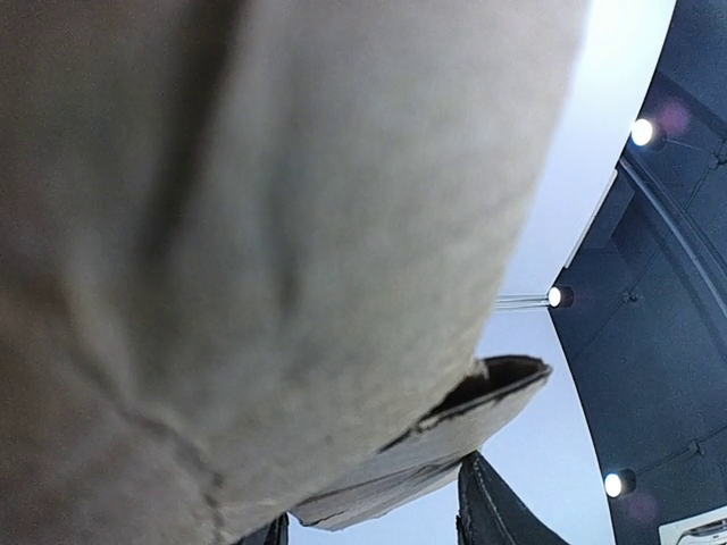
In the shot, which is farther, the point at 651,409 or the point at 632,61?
the point at 651,409

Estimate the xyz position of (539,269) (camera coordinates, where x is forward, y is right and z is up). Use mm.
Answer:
(976, 469, 2)

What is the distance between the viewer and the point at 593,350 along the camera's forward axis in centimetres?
266.0

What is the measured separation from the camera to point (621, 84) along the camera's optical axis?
587 millimetres

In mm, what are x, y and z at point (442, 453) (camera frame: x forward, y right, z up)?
(77, 17, -40)

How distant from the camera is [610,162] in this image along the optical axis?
731 millimetres

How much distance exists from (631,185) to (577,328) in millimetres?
1228

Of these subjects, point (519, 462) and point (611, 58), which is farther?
point (519, 462)

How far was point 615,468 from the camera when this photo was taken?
223.2 centimetres

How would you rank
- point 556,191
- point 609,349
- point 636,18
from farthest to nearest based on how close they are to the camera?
point 609,349
point 556,191
point 636,18

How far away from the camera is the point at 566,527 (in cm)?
64.2

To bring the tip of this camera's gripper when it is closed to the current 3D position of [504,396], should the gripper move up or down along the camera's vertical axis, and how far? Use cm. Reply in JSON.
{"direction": "up", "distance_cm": 2.9}

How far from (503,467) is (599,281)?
2476mm

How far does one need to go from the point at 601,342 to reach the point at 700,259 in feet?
3.90

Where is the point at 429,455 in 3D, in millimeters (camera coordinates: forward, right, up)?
(75, 14, -39)

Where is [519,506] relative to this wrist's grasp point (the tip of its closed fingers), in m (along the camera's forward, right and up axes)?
(-0.031, 0.029, 0.006)

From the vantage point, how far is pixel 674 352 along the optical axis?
1.93 metres

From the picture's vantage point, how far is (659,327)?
2.08 metres

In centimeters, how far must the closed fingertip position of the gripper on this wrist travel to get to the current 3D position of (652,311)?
286.3

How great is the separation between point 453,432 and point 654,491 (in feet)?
9.89

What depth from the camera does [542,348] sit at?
37.44 inches

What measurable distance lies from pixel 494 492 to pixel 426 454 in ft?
0.06

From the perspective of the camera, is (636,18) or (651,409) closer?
(636,18)

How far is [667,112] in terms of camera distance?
5.890ft

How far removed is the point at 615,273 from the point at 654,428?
118.9 centimetres

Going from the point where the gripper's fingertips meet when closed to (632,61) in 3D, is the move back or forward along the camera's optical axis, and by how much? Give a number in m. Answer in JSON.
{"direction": "forward", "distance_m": 0.455}

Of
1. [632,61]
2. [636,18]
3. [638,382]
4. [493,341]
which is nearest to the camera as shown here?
[636,18]
